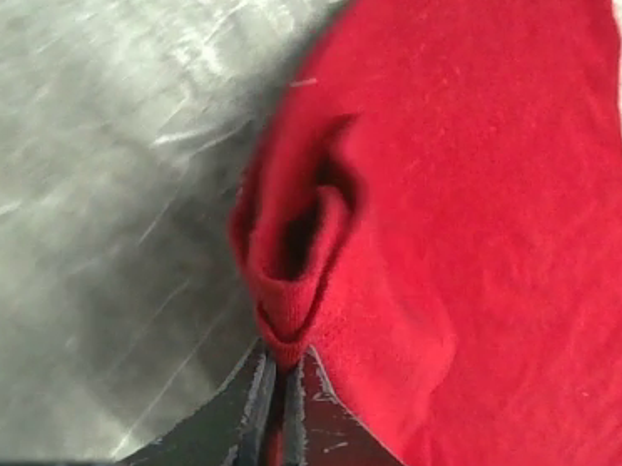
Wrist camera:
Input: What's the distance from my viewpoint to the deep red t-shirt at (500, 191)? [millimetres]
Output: 356 mm.
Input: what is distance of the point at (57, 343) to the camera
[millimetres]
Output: 210 mm.
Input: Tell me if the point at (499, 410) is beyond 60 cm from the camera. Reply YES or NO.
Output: NO.
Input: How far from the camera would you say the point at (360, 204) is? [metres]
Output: 0.253 m.
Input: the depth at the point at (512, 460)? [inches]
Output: 16.3 in.
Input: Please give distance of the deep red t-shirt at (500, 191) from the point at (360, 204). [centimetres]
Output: 13.3 cm.
